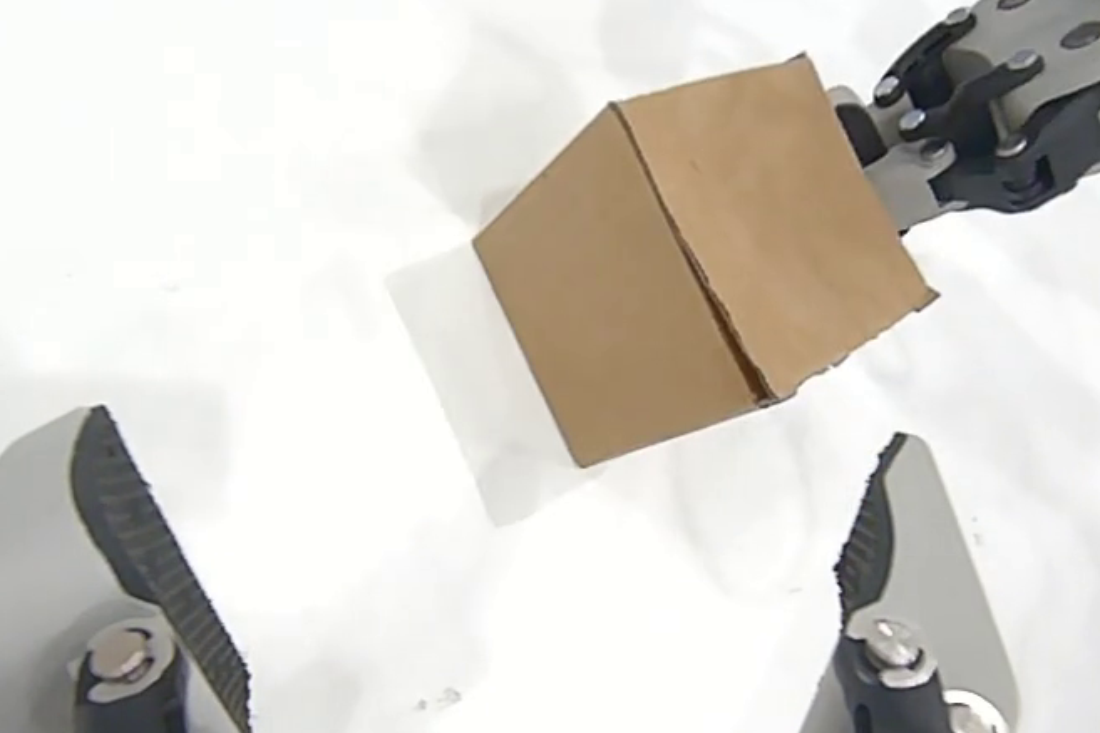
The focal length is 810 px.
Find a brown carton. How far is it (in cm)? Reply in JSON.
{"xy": [704, 246], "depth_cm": 19.9}
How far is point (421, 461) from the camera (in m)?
0.23
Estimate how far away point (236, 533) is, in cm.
19.9
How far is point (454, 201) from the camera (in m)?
0.25
